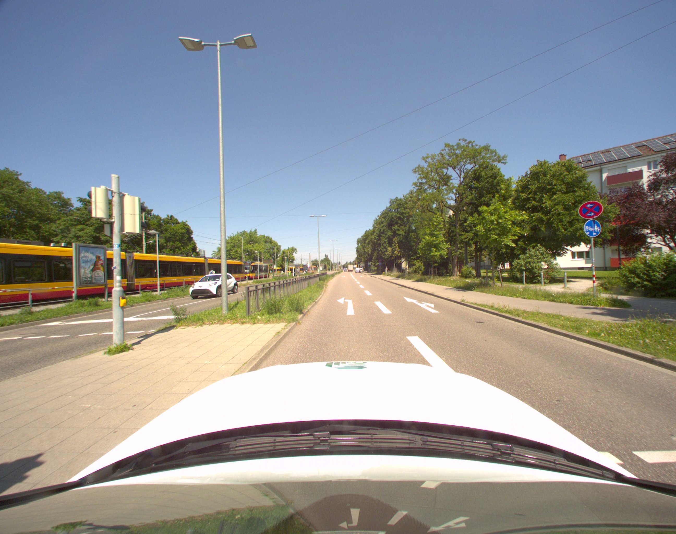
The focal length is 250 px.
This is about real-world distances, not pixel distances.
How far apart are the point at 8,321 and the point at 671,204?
39111 mm

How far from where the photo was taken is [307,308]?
363 inches

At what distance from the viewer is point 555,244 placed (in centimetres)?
2028

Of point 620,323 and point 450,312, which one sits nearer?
point 620,323

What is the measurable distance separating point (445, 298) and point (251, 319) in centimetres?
892

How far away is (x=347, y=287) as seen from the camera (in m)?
20.6

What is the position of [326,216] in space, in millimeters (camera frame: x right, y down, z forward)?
(-2209, -6596, 34492)

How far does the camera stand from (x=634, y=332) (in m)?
4.84

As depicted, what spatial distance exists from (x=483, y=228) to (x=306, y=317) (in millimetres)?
10332

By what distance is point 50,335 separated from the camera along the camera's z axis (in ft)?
23.3

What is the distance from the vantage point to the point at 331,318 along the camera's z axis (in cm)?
777

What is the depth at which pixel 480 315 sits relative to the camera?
315 inches

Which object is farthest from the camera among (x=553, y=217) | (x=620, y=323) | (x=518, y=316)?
(x=553, y=217)

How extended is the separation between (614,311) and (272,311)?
32.2 ft

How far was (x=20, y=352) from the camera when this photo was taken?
5.54m

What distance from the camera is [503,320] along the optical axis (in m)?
7.10

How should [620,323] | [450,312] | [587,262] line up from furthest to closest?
[587,262] > [450,312] > [620,323]

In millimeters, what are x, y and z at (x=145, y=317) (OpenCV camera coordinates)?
(-7404, 1939, 9499)

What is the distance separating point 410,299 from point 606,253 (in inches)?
1548

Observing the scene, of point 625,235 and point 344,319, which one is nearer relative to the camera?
point 344,319

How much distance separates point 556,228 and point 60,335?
88.6 ft

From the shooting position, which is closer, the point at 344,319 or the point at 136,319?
the point at 344,319

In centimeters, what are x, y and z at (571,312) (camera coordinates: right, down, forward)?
(666, 135, 738)
